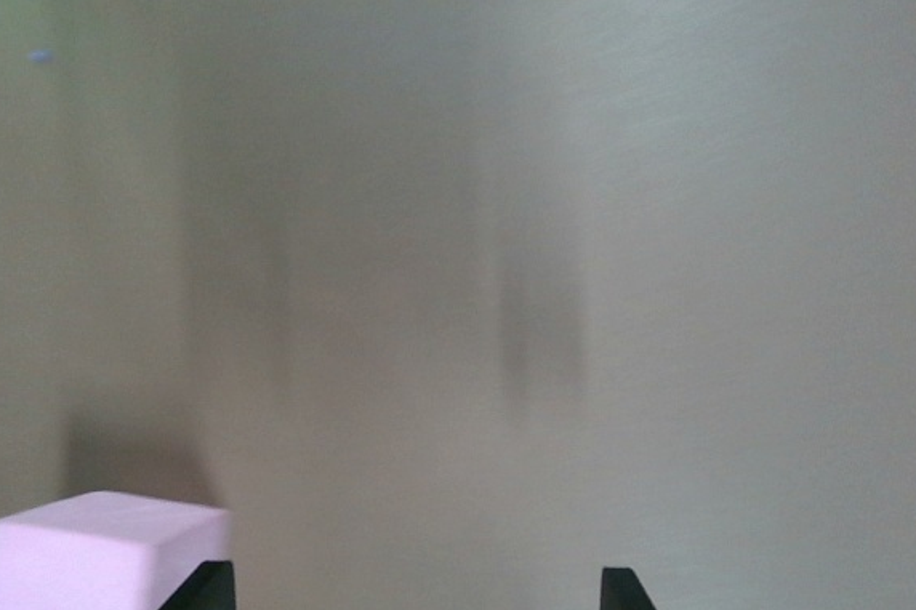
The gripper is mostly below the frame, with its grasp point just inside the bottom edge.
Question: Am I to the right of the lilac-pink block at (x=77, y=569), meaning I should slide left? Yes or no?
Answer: yes

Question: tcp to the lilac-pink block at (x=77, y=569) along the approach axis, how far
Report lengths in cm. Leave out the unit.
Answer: 5.2

